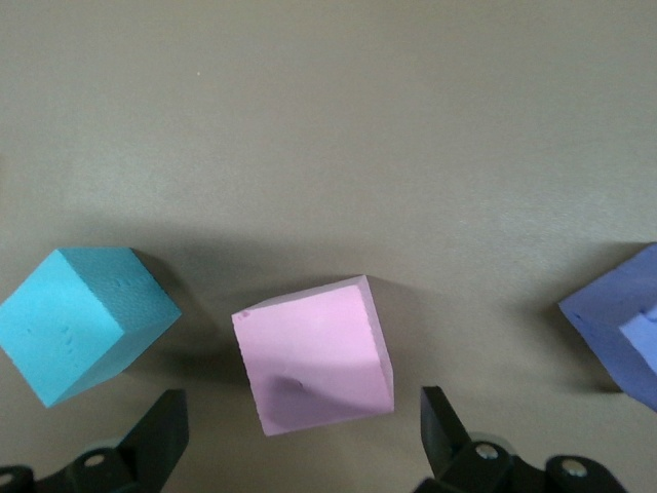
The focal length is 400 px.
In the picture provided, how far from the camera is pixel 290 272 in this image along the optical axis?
24.6 centimetres

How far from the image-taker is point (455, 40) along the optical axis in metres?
0.230

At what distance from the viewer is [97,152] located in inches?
10.50

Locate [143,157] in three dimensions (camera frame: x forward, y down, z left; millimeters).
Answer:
(261, -60, 124)

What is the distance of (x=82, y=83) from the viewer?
269mm

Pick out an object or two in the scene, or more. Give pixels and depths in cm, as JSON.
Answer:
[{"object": "purple block", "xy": [621, 329], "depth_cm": 16.3}, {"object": "blue block", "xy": [84, 320], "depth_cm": 20.2}, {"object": "pink block", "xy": [313, 354], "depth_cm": 18.2}]

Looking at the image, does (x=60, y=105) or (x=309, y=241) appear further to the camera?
(x=60, y=105)

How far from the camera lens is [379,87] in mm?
237

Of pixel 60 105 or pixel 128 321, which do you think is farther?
pixel 60 105

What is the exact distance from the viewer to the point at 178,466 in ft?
0.842

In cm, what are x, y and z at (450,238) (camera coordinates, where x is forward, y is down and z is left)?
(23.1, -0.5, -6.9)

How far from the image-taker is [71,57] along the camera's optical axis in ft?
0.885

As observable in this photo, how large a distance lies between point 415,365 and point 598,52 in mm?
204

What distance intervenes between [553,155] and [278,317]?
0.176 meters

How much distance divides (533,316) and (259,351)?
6.03 inches

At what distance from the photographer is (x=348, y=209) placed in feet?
0.788

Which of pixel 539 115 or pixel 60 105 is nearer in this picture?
pixel 539 115

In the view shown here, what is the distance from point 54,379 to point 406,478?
20.2 cm
